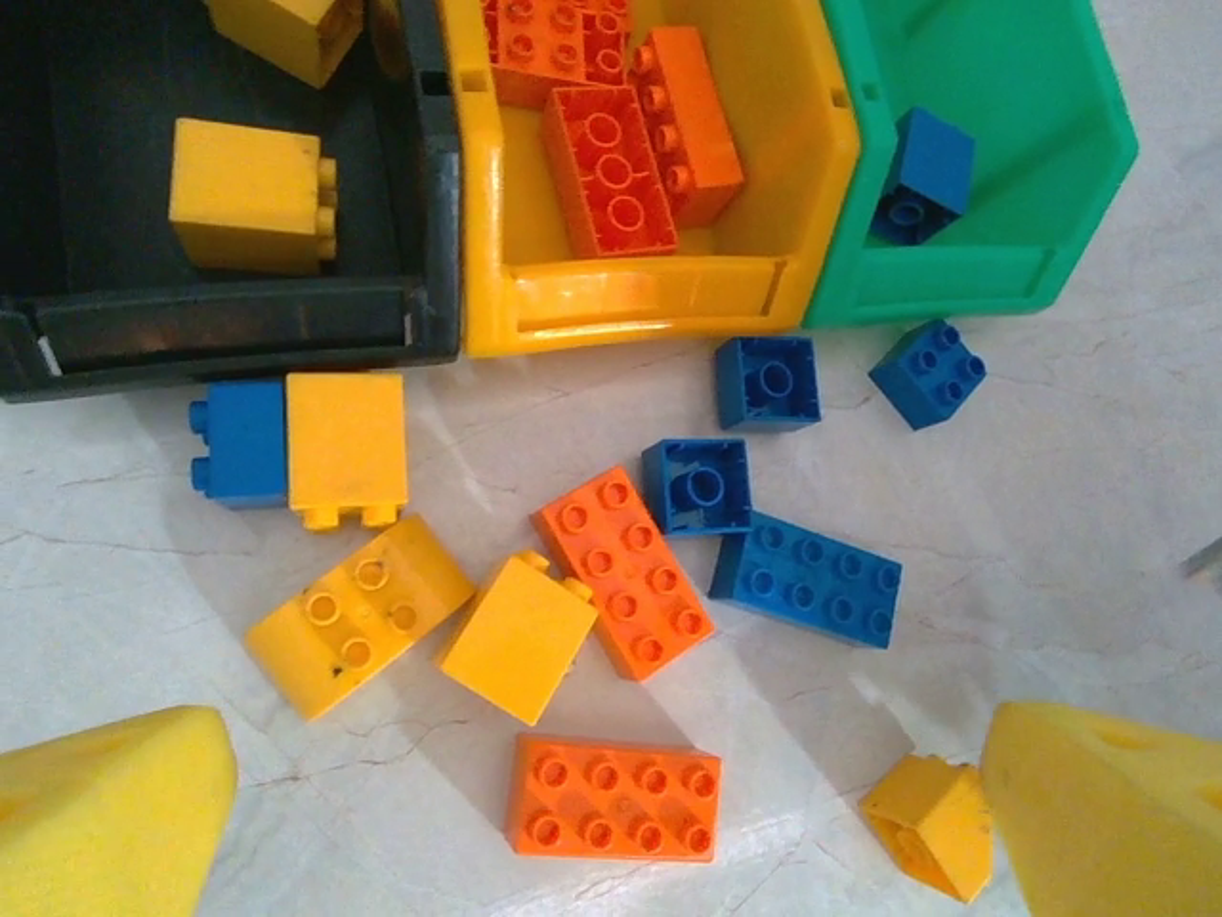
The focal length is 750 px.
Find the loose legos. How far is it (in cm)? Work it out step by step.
Location: (623, 568)
Edge pixels: (575, 490), (674, 660)
Size in the image = √((674 - 575)² + (660 - 490)²) = 197 px
Real size ≈ 6.3 cm
Distance = focal length × real size / size in the image = 750 × 6.3 / 197 = 24.0 cm
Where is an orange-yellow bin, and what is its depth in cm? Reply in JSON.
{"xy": [631, 306], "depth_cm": 23.9}
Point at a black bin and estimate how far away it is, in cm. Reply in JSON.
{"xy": [230, 325], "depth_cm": 20.0}
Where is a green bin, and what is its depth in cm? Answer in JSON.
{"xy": [1033, 191], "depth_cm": 29.5}
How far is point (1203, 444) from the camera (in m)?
0.361
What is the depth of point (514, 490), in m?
0.255
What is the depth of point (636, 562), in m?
0.242
